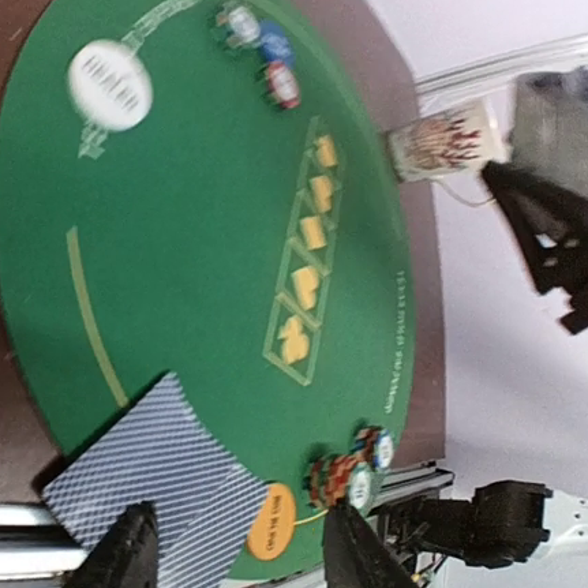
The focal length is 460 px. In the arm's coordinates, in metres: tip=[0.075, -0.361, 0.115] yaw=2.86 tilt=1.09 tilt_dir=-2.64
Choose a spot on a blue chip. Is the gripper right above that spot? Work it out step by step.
Blue chip: at (274, 48)
Where the gripper would land: (27, 467)
Offset right in the image ≈ 0.152 m
Offset up in the image ≈ 0.296 m
Image right, in the arm's axes = (cos(yaw), sin(yaw)) = (cos(2.86), sin(2.86)) = (-0.961, 0.278)
Image up, in the arm's axes = (-sin(yaw), cos(yaw)) = (-0.278, -0.961)
Move = offset right × image right + offset up × image up = 0.152 × (-0.961, 0.278) + 0.296 × (-0.278, -0.961) = (-0.228, -0.242) m
New position = tip + move = (0.075, -0.361) + (-0.228, -0.242) = (-0.153, -0.603) m
Length of the move = √((-0.228)² + (-0.242)²) = 0.332 m
Lined up (within 0.02 m)? 0.332 ≥ 0.02, so no
